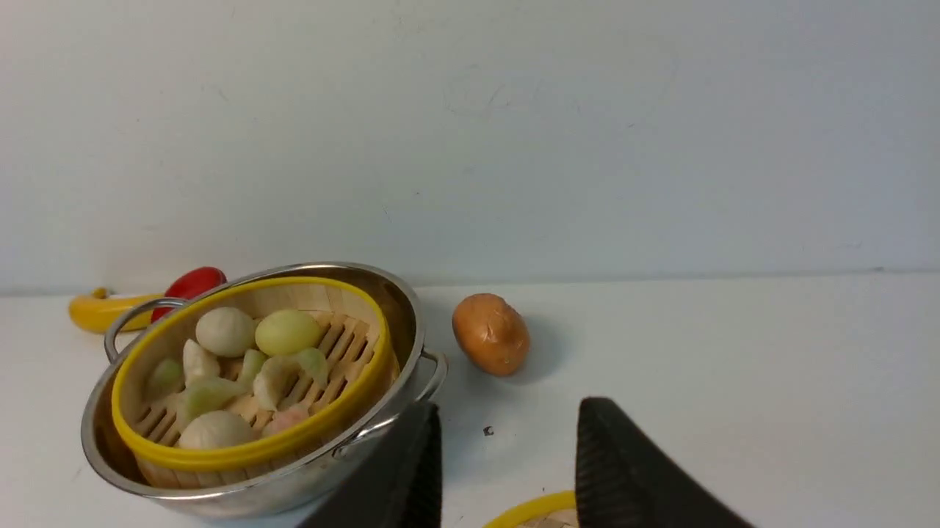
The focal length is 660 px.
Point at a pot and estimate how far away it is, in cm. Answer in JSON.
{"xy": [275, 492], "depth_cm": 46.5}
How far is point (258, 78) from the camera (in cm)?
63.0
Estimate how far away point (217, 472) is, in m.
0.463
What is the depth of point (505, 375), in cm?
57.6
